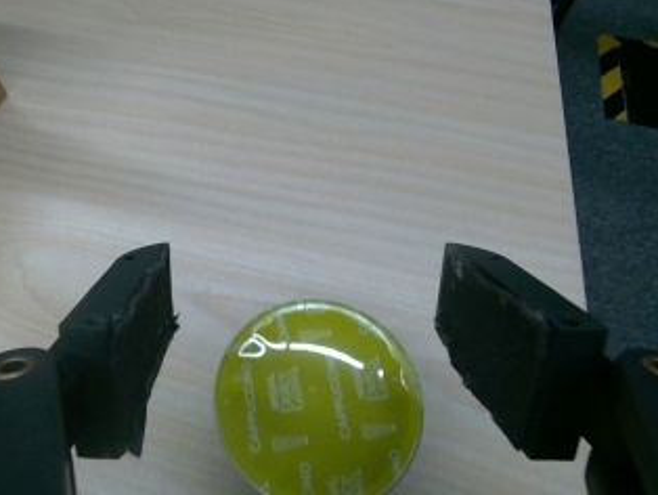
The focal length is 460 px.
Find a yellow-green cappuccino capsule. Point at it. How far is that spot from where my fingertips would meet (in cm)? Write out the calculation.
Where the fingertips would meet: at (301, 269), depth: about 11.2 cm
Yellow-green cappuccino capsule: at (317, 395), depth: about 11.5 cm
Forward = object depth - fingertip depth = 11.5 - 11.2 = 0.3 cm
Right of the fingertips: about 0.4 cm
Down from the fingertips: about 3.2 cm
Total distance = sqrt(forward^2 + right^2 + down^2) = sqrt(0.3^2 + 0.4^2 + 3.2^2) = 3.2 cm
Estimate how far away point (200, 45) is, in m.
0.250
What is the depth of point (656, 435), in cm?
5.0
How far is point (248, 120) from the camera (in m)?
0.219
